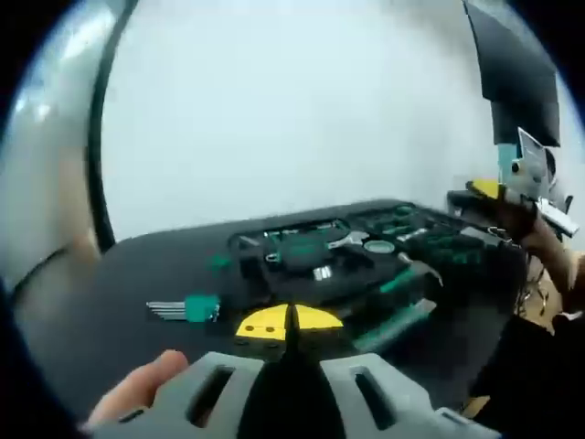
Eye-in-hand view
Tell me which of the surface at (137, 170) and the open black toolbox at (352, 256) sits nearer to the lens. the open black toolbox at (352, 256)
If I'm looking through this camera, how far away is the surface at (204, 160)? 22.2in
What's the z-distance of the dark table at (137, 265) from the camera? 12.8in
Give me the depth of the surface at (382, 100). 28.2in
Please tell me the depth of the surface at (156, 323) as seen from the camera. 7.1in
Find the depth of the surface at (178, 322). 7.4in
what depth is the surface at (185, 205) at 22.7in
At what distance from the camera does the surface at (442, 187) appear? 41.1in
